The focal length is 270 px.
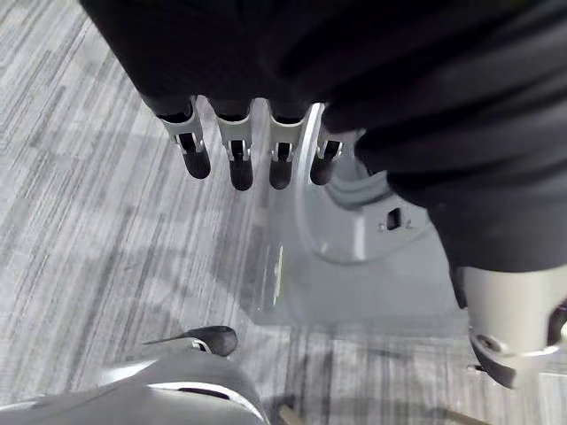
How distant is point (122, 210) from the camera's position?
0.58m

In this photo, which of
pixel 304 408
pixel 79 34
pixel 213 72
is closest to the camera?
pixel 213 72

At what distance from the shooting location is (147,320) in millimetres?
528

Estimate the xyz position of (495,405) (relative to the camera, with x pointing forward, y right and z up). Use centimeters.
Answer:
(64.8, 50.6, -44.8)

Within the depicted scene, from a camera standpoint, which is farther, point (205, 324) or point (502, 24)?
point (205, 324)

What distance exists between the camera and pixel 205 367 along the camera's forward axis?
168mm

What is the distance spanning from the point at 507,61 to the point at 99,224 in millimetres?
681

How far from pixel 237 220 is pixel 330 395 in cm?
43.1

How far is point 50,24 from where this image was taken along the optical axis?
27.28 inches

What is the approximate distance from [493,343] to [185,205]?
61.5cm

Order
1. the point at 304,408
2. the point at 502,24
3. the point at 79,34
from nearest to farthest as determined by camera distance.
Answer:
1. the point at 502,24
2. the point at 304,408
3. the point at 79,34

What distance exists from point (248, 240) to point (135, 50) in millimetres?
577

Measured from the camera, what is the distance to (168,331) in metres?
0.53

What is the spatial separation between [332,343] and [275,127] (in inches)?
22.68

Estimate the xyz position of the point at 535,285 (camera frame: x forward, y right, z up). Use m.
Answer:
(0.074, 0.069, -0.018)

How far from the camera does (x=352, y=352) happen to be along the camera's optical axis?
0.60m

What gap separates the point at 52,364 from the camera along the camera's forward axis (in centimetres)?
47.3

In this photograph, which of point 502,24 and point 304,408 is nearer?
point 502,24

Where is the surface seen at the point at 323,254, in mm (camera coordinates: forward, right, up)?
(346, 44, -42)

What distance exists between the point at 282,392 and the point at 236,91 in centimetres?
60.5

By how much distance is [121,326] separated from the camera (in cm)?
51.5

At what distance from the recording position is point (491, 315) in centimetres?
8.9
